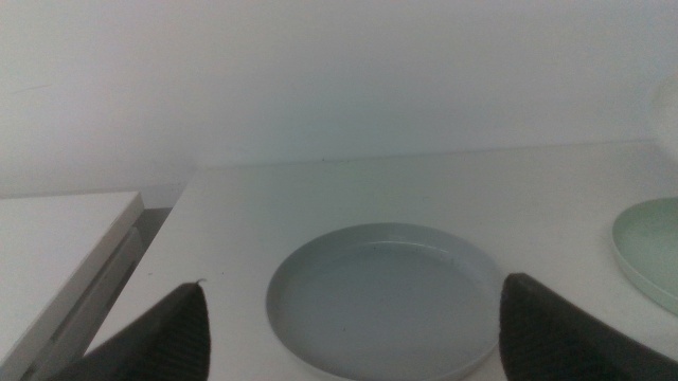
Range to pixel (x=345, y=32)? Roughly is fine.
56 cm
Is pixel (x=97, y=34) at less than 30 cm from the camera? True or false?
false
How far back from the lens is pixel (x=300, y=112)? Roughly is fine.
60 cm
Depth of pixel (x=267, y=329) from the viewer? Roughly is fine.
36 cm
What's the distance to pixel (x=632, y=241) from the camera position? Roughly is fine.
42 cm
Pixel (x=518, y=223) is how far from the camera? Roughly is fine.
46 cm
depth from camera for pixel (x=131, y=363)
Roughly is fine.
8 cm
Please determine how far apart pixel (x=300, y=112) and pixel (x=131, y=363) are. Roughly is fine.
54 cm
